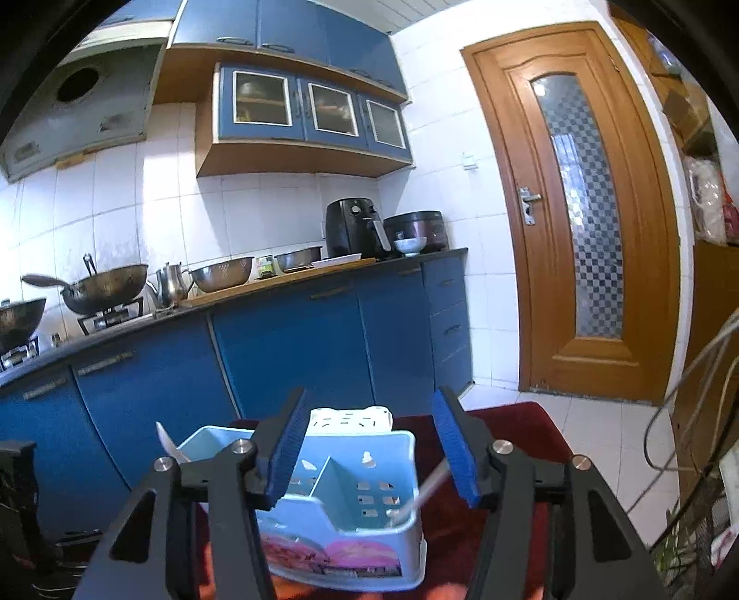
* **the point at 511,196 depth estimate:** 1150 mm
* **the point at 376,128 depth (from camera):** 1220 mm
* **foreground pick, the point at 565,134 vs the point at 310,499:** the point at 310,499
* **depth to the point at 574,379:** 1140 mm
